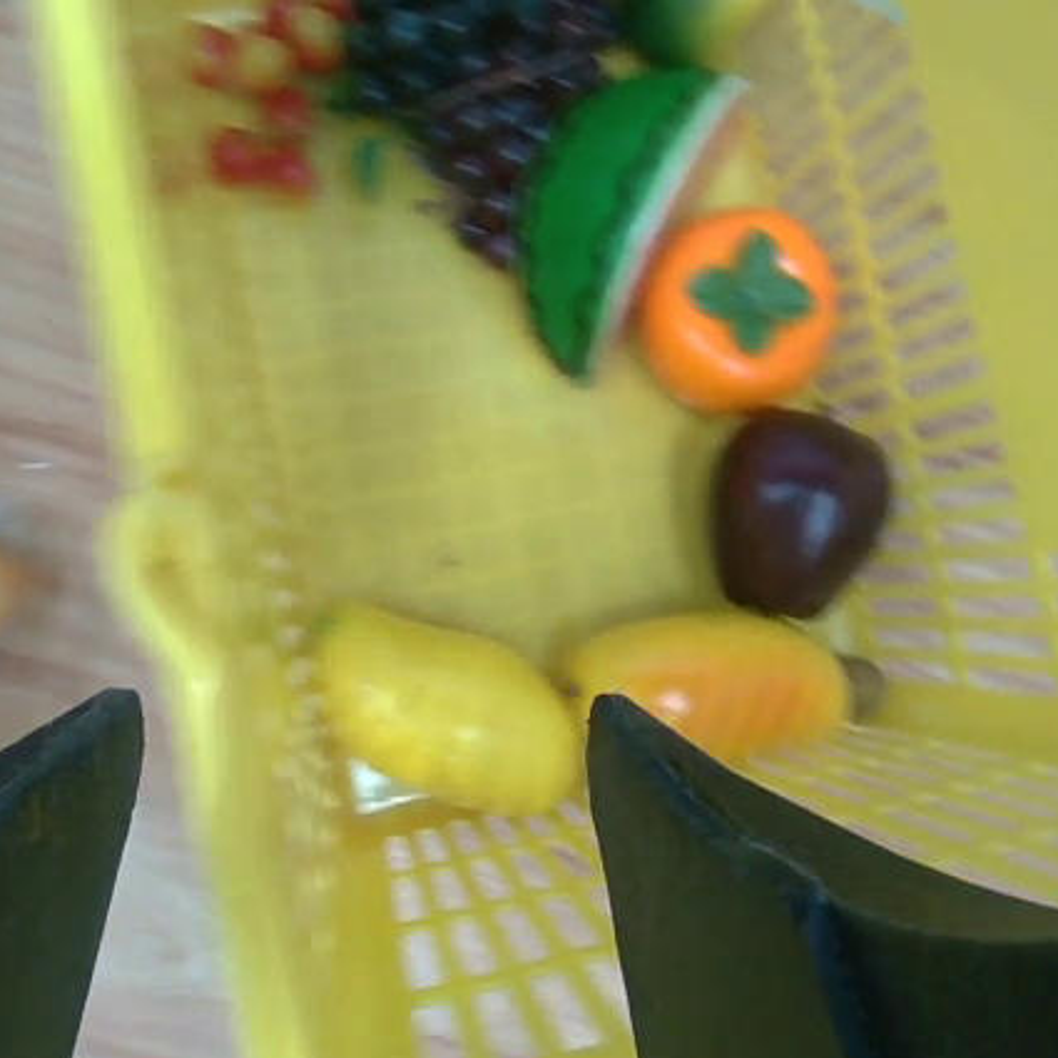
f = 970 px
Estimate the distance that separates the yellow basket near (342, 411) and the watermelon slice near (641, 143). 16 cm
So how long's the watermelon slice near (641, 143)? 12 cm
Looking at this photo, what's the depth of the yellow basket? 43 cm
